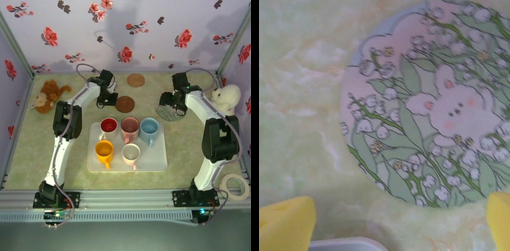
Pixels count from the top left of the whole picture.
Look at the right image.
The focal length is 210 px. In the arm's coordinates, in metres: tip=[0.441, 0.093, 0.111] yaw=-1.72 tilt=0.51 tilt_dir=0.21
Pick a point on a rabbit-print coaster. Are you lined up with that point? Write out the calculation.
Rabbit-print coaster: at (446, 102)
Going straight down, the gripper lands at: (421, 166)
Error right in the image ≈ 0.024 m
Error up in the image ≈ 0.056 m
Image right, in the arm's axes = (cos(yaw), sin(yaw)) = (cos(-1.72), sin(-1.72)) = (-0.149, -0.989)
Image up, in the arm's axes = (-sin(yaw), cos(yaw)) = (0.989, -0.149)
Move = error right × image right + error up × image up = 0.024 × (-0.149, -0.989) + 0.056 × (0.989, -0.149) = (0.052, -0.032) m
Target = tip + move = (0.441, 0.093) + (0.052, -0.032) = (0.493, 0.061) m
Distance to move = √(0.052² + (-0.032)²) = 0.061 m
Lined up (within 0.02 m)? 0.061 ≥ 0.02, so no
